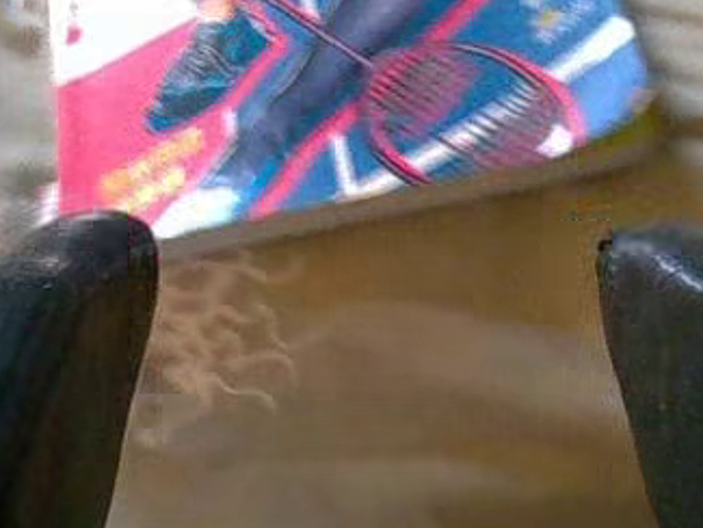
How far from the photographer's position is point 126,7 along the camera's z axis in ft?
0.77

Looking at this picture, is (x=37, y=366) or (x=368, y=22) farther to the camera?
(x=368, y=22)

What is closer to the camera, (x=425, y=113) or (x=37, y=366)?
(x=37, y=366)

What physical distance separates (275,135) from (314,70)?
0.02 m

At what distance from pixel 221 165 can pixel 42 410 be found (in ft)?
0.51

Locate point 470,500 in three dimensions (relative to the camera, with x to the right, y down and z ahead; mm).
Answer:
(30, 60, 222)

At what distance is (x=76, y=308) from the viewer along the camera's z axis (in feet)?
0.24

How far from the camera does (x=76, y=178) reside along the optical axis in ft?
0.73

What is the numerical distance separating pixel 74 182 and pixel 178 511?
0.297ft

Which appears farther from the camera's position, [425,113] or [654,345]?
[425,113]

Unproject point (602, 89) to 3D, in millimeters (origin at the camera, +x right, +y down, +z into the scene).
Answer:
(60, -42, 205)

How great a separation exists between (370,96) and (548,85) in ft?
0.14

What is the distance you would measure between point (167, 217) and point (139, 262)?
12.3cm

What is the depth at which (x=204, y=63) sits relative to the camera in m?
0.22

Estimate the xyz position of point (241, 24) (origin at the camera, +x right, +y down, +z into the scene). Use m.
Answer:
(-0.030, -0.063, 0.224)

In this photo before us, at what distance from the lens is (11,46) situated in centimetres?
24.3

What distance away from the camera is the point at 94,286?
3.01 inches

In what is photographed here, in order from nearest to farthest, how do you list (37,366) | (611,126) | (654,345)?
(37,366)
(654,345)
(611,126)

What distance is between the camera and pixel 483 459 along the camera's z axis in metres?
0.22

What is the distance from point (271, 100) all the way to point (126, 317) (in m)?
0.14

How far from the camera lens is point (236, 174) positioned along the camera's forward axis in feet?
0.70

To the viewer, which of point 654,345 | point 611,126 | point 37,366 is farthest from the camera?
point 611,126

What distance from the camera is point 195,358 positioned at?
0.22m
